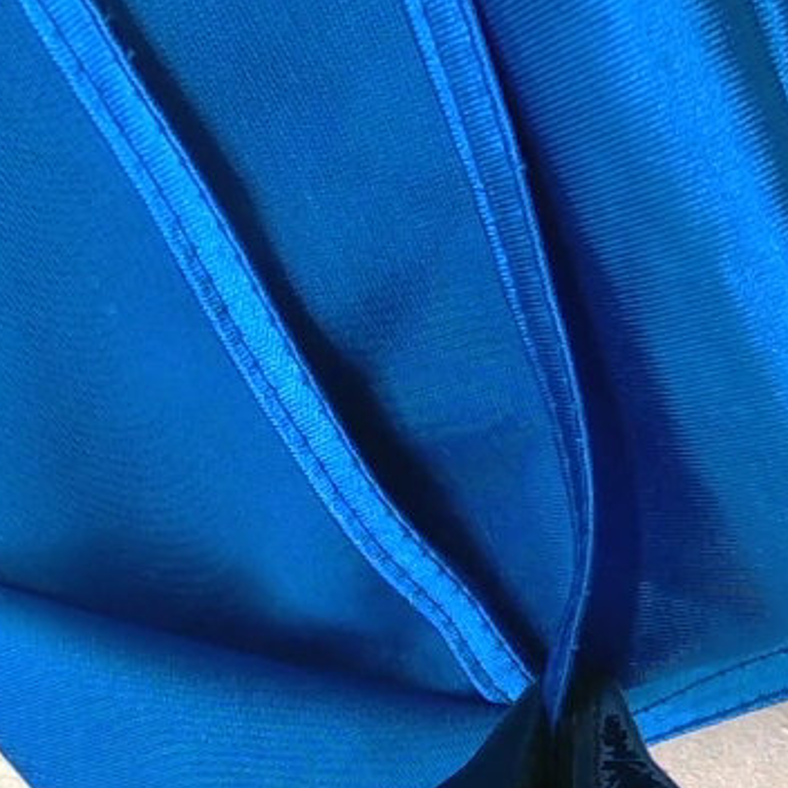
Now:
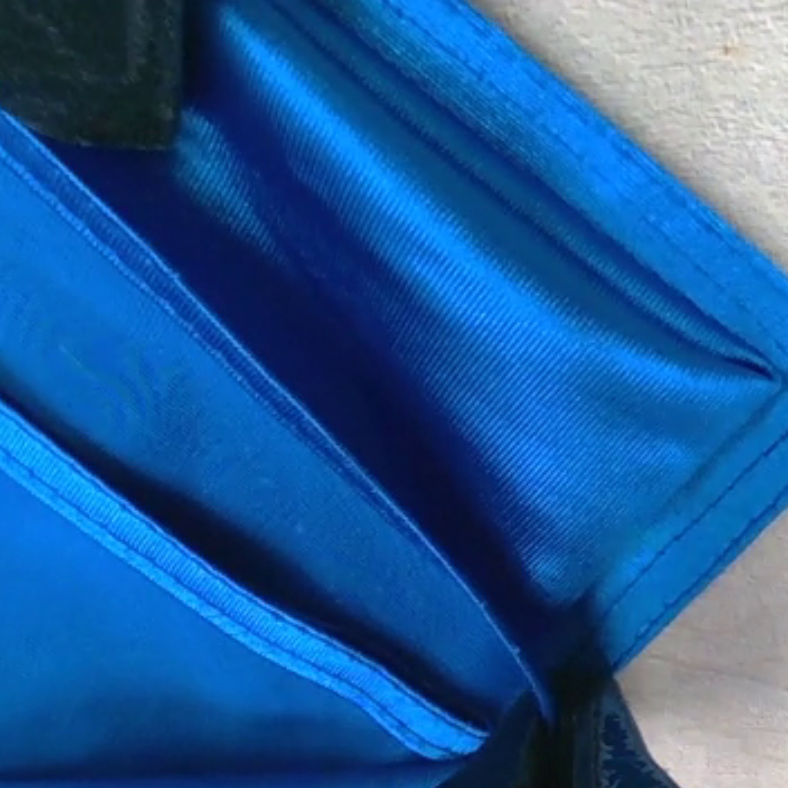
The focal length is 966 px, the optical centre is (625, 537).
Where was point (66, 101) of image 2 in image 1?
moved
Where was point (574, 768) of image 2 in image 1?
on the gripper
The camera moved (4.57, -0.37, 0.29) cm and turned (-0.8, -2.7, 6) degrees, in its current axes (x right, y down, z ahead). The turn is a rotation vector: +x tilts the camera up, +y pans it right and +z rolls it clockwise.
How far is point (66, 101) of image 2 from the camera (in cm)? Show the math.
Match in image 1: it moved, so can't triangulate
Depth by eye ~ 9.1 cm
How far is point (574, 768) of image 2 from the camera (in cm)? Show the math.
Match in image 1: it moves with the camera, so can't triangulate
Depth by eye ~ 10.9 cm
